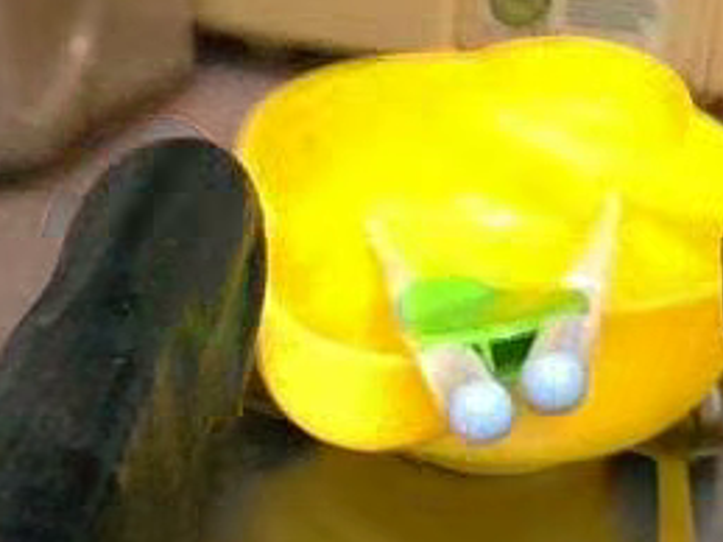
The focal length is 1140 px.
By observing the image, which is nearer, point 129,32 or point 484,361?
point 484,361

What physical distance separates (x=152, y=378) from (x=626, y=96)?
0.689 feet

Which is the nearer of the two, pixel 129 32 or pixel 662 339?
pixel 662 339

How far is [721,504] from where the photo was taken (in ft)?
0.71

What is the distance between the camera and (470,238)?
10.23 inches

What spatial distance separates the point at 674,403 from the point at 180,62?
22.8 centimetres

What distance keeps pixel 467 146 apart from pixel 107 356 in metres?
0.20

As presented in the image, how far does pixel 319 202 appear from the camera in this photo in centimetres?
24.4

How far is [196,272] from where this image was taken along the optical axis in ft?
0.28

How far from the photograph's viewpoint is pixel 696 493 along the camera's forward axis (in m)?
0.22

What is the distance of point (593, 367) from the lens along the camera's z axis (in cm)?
17.8

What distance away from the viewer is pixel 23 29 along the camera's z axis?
30.3 cm

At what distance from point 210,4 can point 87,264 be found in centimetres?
31.9

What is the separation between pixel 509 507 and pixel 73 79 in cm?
18.1

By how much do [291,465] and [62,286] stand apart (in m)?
0.15

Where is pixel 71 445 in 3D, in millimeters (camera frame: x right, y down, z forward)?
(-16, 10, 65)

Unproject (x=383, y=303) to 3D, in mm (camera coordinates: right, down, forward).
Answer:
(5, 6, 227)

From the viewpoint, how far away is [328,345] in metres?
0.18

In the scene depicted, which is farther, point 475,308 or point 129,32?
point 129,32

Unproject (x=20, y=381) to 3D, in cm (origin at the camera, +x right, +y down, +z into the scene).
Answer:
(-2.1, 0.7, 7.0)

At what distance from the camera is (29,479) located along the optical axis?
6.3cm
